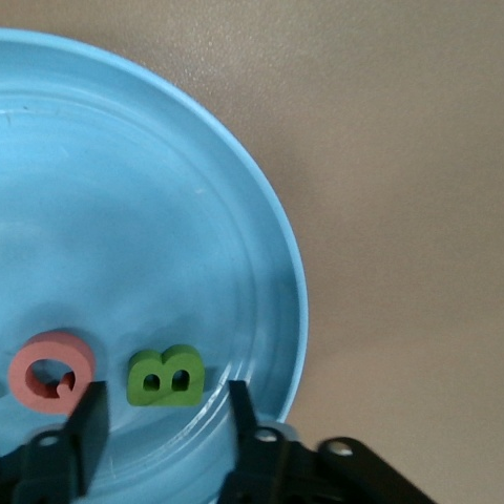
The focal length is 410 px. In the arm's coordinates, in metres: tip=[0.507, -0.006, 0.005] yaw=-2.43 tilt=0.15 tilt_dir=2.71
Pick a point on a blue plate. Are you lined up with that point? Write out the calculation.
Blue plate: pixel (45, 188)
Spot straight below the gripper: (166, 398)
Error right in the image: about -0.041 m
Error up in the image: about 0.086 m
Image right, in the arm's axes = (cos(yaw), sin(yaw)) = (cos(-2.43), sin(-2.43)) = (-0.757, -0.653)
Image up, in the arm's axes = (-sin(yaw), cos(yaw)) = (0.653, -0.757)
Move = error right * image right + error up * image up = -0.041 * (-0.757, -0.653) + 0.086 * (0.653, -0.757) = (0.087, -0.038) m
New position = tip + move = (0.507, -0.006) + (0.087, -0.038) = (0.594, -0.044) m
Distance to move = sqrt(0.087^2 + (-0.038)^2) = 0.095 m
Lined up (within 0.02 m)? 0.095 >= 0.02, so no
